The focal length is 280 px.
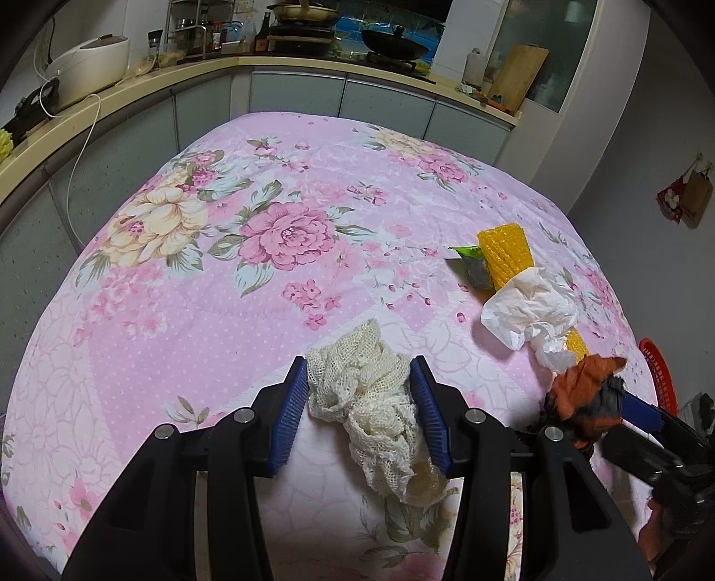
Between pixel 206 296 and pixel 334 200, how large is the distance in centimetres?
14.7

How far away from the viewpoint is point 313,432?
121 mm

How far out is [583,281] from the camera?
272mm

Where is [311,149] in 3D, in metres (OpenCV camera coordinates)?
(-0.055, -0.183, 0.302)

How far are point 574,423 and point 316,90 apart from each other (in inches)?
44.45

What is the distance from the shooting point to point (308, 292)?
17.6 cm

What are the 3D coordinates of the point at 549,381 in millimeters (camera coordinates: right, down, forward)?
(150, 66, 168)

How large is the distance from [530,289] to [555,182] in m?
1.05

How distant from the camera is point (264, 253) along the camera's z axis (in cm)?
18.7

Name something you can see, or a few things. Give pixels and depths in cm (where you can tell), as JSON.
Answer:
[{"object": "green wrapper scrap", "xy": [469, 264], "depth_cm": 21.5}, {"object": "cream mesh net", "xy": [364, 402]}, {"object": "red basket", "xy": [657, 376]}, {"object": "pink floral table cover", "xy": [224, 291], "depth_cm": 16.2}, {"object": "rice cooker", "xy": [87, 63]}]

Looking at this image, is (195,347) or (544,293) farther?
(544,293)

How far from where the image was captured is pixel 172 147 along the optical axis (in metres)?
0.52

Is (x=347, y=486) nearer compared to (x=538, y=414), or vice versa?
(x=347, y=486)

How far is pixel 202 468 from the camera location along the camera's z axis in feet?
0.20

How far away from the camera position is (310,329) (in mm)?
159

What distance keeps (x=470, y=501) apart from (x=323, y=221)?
0.21 m

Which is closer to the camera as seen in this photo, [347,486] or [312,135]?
[347,486]

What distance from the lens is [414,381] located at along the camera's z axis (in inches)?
4.16
